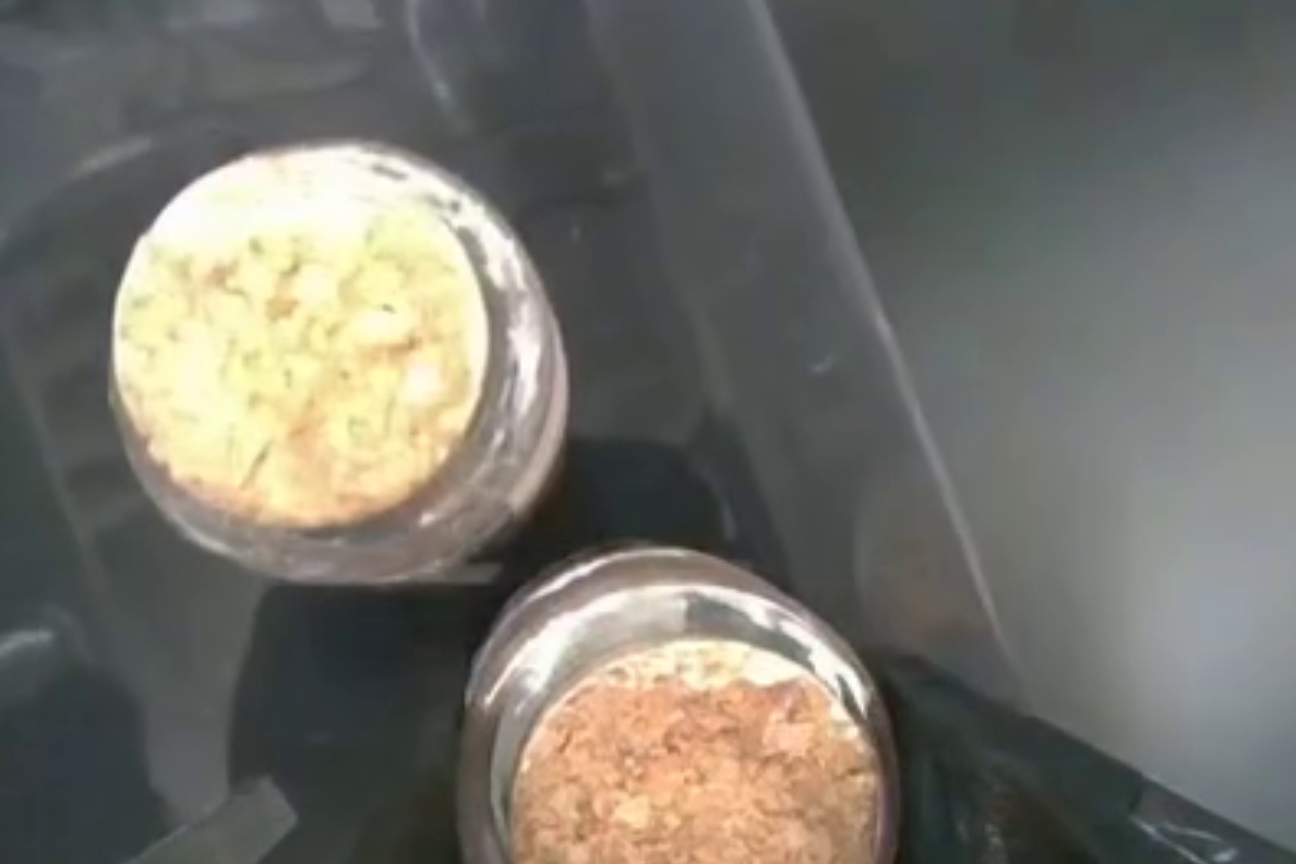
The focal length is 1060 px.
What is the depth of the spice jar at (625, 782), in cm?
8.5
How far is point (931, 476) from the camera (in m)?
0.145
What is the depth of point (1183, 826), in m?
0.067
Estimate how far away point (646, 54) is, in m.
0.147
